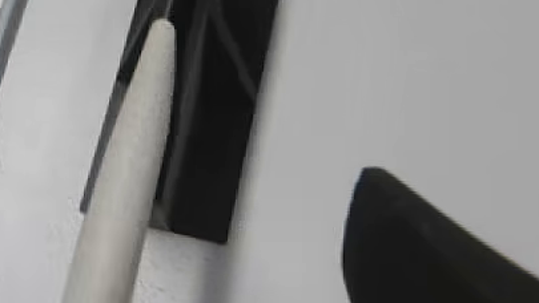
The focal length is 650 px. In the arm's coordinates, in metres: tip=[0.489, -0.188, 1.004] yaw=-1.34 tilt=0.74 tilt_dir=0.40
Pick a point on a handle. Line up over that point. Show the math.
Handle: pixel (115, 259)
Spot straight below the gripper: (227, 269)
Offset right in the picture ≈ -0.026 m
Offset up in the picture ≈ -0.002 m
Picture right, in the arm's axes = (cos(yaw), sin(yaw)) = (cos(-1.34), sin(-1.34)) = (0.229, -0.973)
Picture up, in the arm's axes = (-sin(yaw), cos(yaw)) = (0.973, 0.229)
Move = offset right × picture right + offset up × picture up = -0.026 × (0.229, -0.973) + (-0.002) × (0.973, 0.229) = (-0.008, 0.025) m
Goal = tip + move = (0.489, -0.188) + (-0.008, 0.025) = (0.481, -0.163) m
Distance to move = √((-0.008)² + 0.025²) = 0.026 m
Lined up already (within 0.02 m)? 0.026 ≥ 0.02, so no
